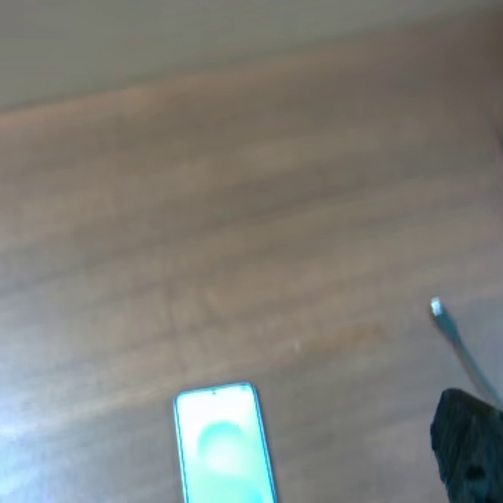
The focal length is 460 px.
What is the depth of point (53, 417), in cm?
38.8
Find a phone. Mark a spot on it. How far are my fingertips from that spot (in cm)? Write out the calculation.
Where the fingertips would meet: at (213, 412), depth ≈ 9.5 cm
Phone: at (221, 435), depth ≈ 37.5 cm
Ahead = object depth - fingertip depth = 37.5 - 9.5 = 28.0 cm
Right of the fingertips ≈ 0.4 cm
Down from the fingertips ≈ 11.8 cm
Total distance = sqrt(ahead^2 + right^2 + down^2) = sqrt(28.0^2 + 0.4^2 + 11.8^2) = 30.4 cm
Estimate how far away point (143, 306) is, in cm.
43.6
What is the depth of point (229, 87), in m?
0.574
